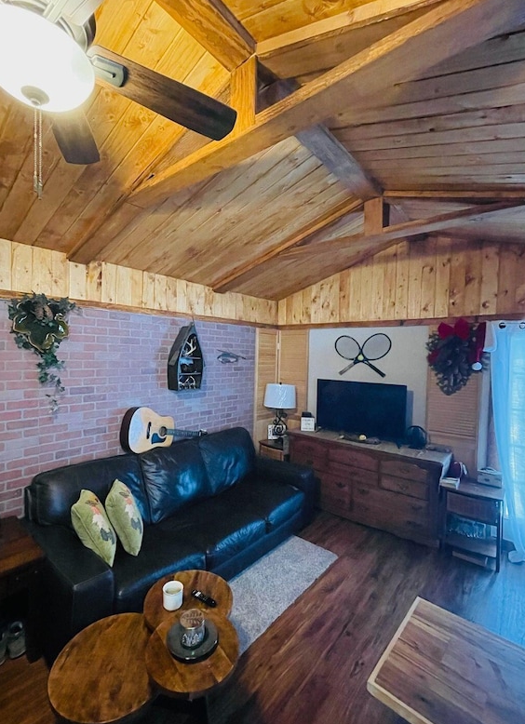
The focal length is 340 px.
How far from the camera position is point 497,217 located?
2.47m

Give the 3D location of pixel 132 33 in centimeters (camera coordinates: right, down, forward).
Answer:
(-52, -132, 137)

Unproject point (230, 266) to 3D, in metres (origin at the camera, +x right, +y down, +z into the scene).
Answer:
(-0.33, -0.97, 3.47)

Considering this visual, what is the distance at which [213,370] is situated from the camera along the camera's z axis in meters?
3.88

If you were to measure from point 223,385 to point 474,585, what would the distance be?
9.46 ft

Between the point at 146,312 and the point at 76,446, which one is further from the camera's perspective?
the point at 146,312

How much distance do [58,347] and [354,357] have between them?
305cm

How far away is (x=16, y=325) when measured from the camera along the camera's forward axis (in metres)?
2.27

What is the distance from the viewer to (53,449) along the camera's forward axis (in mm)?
2543

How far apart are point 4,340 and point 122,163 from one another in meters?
1.43

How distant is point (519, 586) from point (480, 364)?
1.80 meters

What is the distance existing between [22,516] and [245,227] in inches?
110

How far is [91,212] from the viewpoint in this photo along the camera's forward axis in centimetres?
218

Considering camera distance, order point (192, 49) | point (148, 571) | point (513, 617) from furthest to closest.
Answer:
1. point (513, 617)
2. point (148, 571)
3. point (192, 49)

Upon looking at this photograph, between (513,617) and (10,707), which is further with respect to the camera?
(513,617)

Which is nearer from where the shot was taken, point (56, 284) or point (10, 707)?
point (10, 707)

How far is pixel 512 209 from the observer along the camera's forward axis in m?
2.27

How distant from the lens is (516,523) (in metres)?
3.02

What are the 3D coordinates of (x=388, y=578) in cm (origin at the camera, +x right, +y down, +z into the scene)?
(99, 171, 269)

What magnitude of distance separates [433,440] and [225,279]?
2729mm

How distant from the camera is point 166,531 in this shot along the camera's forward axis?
2.49 meters

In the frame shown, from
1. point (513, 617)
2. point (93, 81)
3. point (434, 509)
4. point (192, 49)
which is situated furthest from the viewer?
point (434, 509)

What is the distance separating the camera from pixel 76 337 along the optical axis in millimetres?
2677
